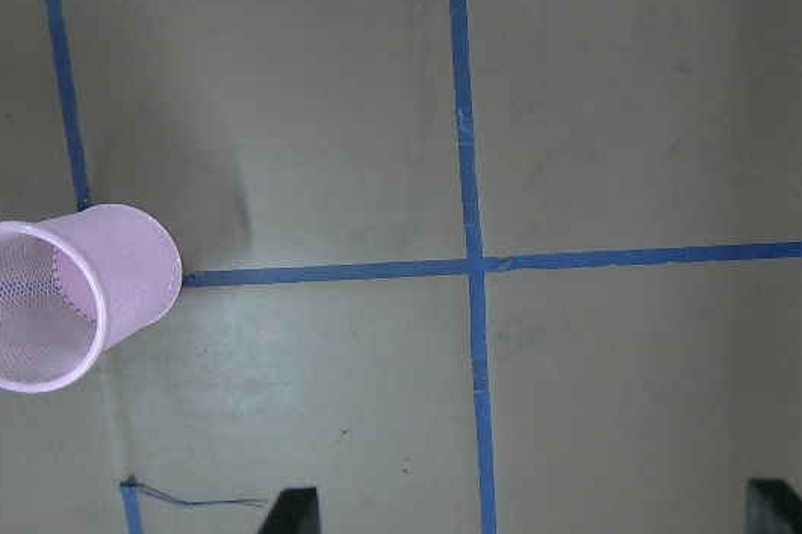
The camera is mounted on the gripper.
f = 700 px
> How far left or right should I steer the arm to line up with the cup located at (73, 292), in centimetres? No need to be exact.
Just about 27 cm to the left.
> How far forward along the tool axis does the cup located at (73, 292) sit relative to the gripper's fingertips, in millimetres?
Around 293 mm to go.
